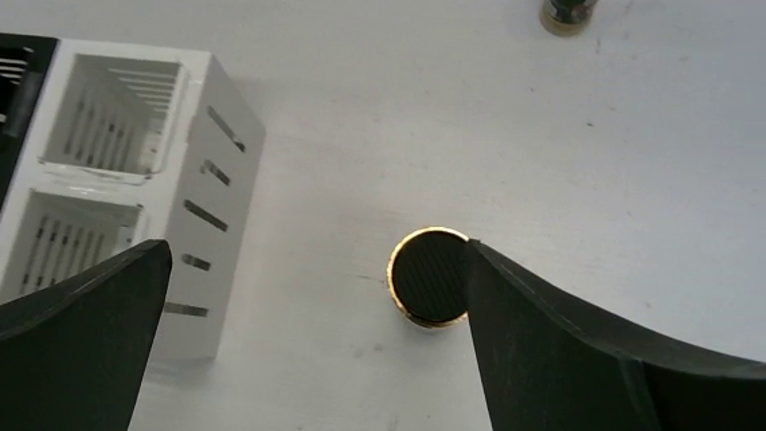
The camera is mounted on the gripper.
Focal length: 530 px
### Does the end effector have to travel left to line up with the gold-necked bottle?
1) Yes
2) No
2)

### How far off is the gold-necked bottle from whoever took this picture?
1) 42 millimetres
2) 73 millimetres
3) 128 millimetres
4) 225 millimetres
4)

